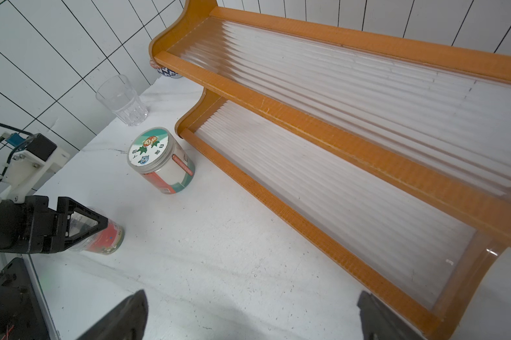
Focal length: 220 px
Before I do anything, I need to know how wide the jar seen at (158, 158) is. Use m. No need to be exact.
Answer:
0.08 m
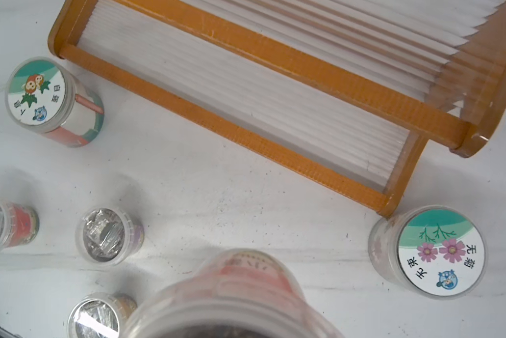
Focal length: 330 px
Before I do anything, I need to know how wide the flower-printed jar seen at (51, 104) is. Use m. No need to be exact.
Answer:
0.08 m
